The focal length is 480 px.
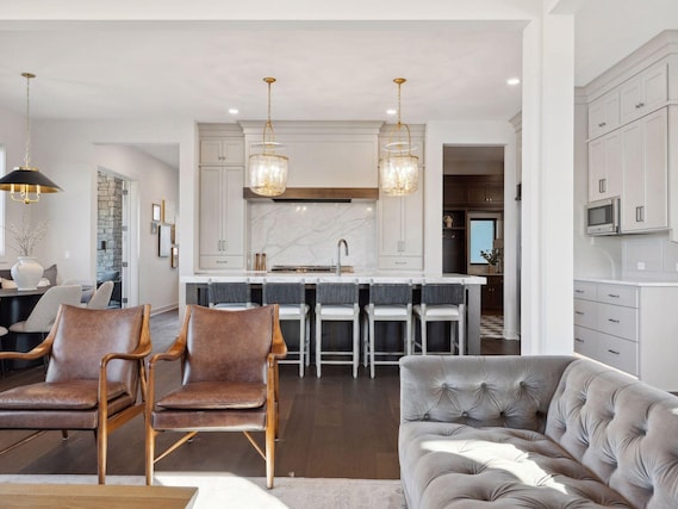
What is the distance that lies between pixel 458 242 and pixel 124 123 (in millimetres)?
7019

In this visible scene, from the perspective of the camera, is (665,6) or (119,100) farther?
(119,100)

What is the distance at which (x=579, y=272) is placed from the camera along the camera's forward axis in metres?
5.36

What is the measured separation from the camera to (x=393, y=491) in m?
2.26

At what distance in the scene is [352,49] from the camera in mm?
4308

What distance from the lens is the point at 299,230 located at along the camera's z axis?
7.14 m

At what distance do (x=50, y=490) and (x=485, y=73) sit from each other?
486 centimetres

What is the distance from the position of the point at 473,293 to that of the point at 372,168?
2683mm

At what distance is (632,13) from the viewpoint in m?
3.66

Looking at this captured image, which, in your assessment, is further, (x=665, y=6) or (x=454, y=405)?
(x=665, y=6)

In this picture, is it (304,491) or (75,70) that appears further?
(75,70)

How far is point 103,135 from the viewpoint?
6.69 m

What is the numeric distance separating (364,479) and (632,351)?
2.91m

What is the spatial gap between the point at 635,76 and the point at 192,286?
4.66m

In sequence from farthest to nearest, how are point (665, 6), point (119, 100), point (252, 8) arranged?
point (119, 100), point (665, 6), point (252, 8)

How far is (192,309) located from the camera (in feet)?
9.34

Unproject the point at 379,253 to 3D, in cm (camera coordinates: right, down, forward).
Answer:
(58, -2, 680)

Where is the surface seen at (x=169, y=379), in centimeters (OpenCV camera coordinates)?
(-154, 114, 438)

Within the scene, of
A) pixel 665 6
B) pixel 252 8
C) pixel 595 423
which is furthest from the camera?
pixel 665 6

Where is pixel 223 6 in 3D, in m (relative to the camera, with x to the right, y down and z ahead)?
(-0.71, -1.53, 2.97)

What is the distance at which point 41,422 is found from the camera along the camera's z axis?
2.32 m

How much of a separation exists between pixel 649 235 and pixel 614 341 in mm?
1188

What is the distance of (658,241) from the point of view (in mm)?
4598
